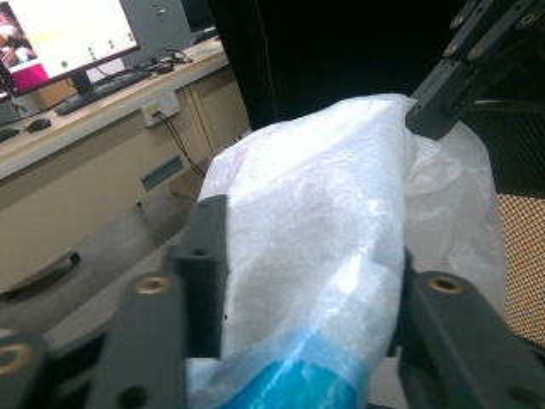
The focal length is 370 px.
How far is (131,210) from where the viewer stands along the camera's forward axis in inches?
86.24

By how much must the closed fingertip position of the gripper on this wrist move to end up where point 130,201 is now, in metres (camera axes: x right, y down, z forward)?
(-0.599, -0.018, 1.396)

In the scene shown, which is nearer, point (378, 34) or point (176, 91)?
point (378, 34)

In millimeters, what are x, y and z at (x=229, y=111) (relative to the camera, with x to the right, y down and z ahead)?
(-214, -449, 1779)

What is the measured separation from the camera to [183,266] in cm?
7.8

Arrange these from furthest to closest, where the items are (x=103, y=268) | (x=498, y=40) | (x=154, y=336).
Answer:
(x=103, y=268)
(x=498, y=40)
(x=154, y=336)

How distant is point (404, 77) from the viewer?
1294 millimetres

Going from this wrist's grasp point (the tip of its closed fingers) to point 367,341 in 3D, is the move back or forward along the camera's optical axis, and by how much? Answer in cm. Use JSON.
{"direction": "back", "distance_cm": 3.4}

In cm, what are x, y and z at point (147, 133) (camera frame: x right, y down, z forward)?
(-52.2, -29.4, 149.6)

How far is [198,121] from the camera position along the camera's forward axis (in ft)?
5.445

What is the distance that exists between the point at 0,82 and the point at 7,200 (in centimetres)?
54.8

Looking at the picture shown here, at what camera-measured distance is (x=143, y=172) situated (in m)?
1.524

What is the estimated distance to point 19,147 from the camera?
117.8 cm

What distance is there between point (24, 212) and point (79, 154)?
0.277 m

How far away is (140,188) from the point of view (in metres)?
1.531

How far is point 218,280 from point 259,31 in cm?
145.2

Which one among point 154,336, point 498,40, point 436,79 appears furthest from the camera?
point 436,79

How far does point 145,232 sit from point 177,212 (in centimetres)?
21.2

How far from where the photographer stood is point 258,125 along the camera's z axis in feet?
5.176

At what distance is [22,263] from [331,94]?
4.379ft

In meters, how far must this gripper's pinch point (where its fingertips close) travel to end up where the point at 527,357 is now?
0.069

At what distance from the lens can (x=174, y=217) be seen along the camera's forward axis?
2.001 meters

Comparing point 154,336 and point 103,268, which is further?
point 103,268

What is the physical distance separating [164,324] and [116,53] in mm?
1892

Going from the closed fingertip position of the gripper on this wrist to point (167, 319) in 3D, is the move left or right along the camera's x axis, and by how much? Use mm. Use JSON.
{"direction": "left", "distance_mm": 18}

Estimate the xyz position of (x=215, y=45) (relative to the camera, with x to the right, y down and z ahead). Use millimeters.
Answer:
(-304, -839, 1925)

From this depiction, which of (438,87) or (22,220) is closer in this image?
(438,87)
